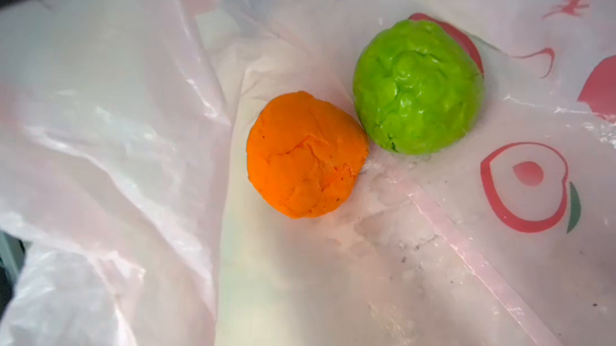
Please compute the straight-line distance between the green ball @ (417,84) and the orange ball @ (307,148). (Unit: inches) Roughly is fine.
about 3 in
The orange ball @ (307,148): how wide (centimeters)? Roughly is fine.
about 7 cm
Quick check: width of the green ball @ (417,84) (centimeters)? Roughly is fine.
about 7 cm
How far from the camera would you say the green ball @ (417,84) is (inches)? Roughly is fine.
about 8 in
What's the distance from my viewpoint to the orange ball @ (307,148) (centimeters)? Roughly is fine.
about 21 cm
